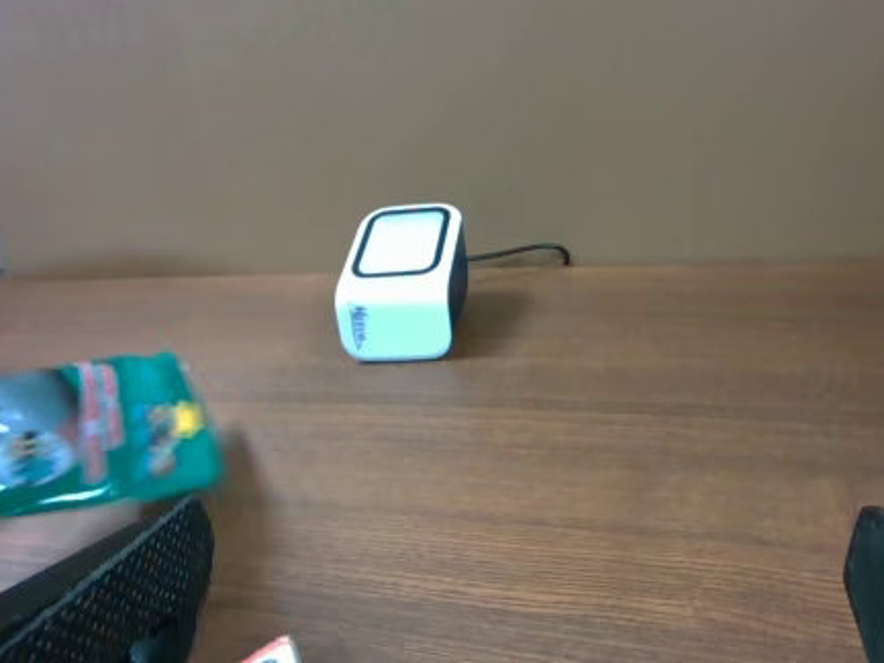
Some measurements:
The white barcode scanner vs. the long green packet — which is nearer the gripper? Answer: The long green packet
